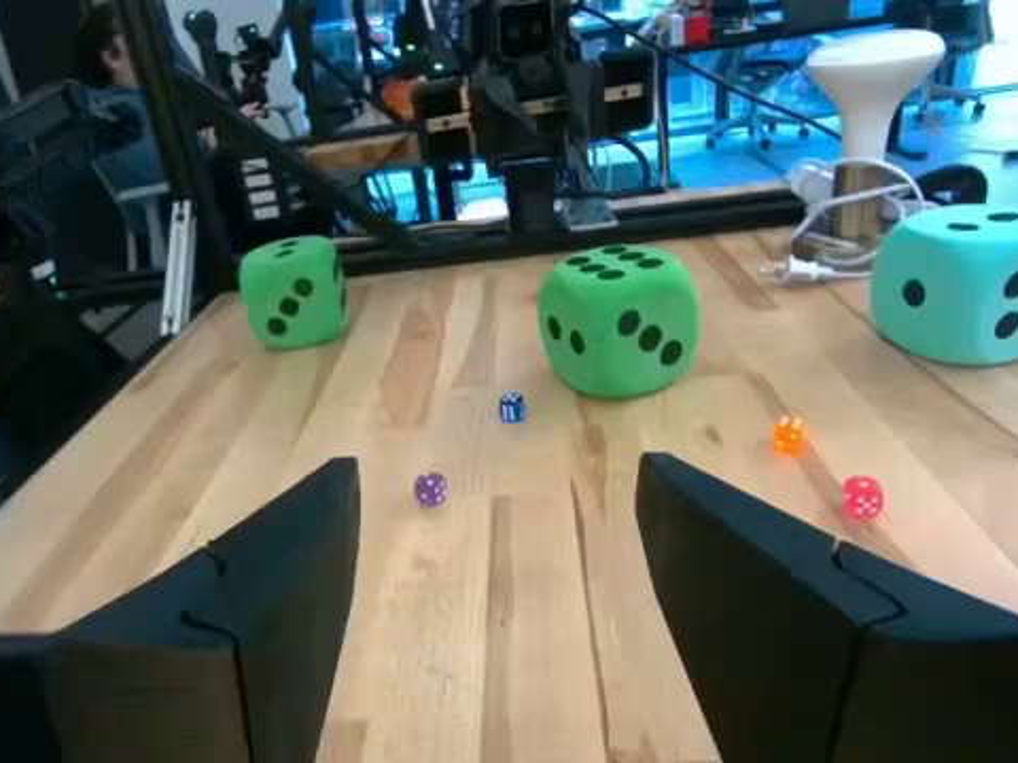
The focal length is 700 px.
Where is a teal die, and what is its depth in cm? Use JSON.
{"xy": [983, 265], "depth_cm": 38.8}
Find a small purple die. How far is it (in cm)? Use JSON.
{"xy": [431, 486], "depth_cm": 37.7}
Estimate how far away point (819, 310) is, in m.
0.52
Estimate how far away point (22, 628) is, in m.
0.34
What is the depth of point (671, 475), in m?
0.10
